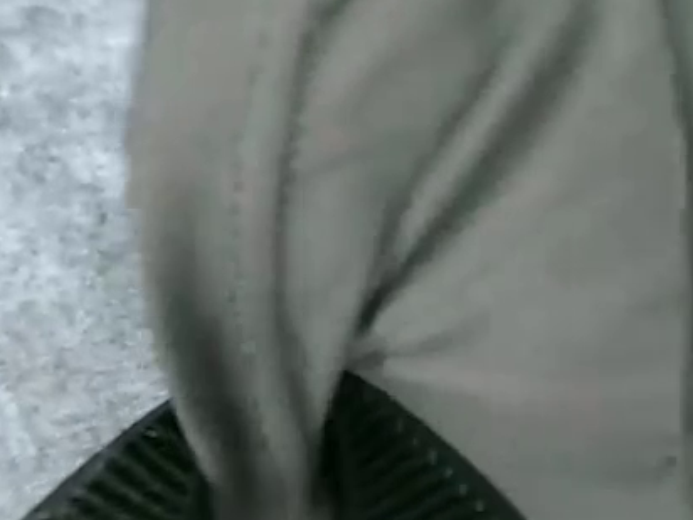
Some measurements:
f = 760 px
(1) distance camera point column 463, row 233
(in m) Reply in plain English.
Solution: About 0.108 metres from the camera.
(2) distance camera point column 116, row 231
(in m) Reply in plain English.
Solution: About 0.107 metres from the camera.
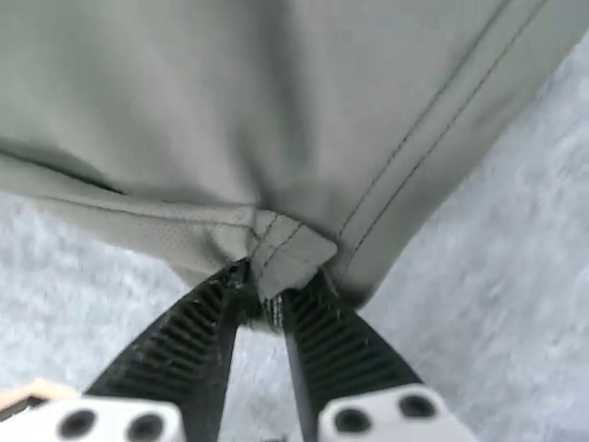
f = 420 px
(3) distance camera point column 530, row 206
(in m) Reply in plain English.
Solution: About 0.156 metres from the camera.
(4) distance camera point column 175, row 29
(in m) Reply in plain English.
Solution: About 0.128 metres from the camera.
